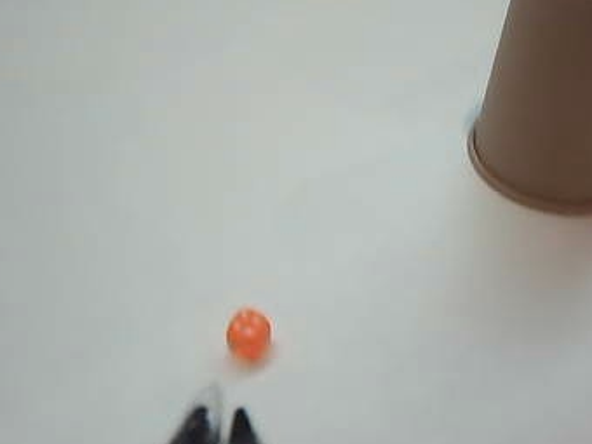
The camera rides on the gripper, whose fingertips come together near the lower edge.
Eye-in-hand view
Work out how far the gripper fingertips are from the tan paper cup.
228 millimeters.
